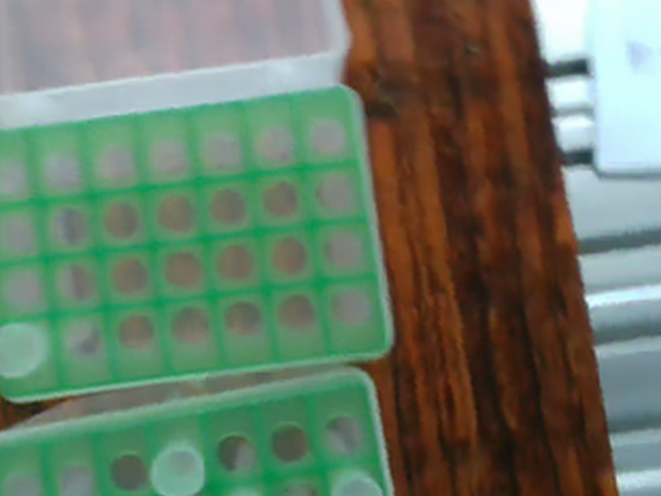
**Estimate the camera's range to the surface at (209,326). [cm]**
That's 29.1 cm.

**How much distance lies between the surface at (519,50) and the surface at (409,279), point to point in cm?**
About 11.5 cm apart.

**How far from the surface at (415,101) is the surface at (560,135) in cm?**
Best guess: 6.7 cm.

**Distance from the surface at (15,213) to the surface at (209,326) in cm?**
6.9 cm or so.

**How far off is the surface at (15,213) from whoever took this picture in cm?**
Estimated at 28.9 cm.

**Compute the depth of the surface at (409,279) in camera coordinates. [cm]**
Somewhere near 43.5 cm.

**How far does the camera sit from the surface at (560,135) in cm?**
I'd estimate 44.5 cm.

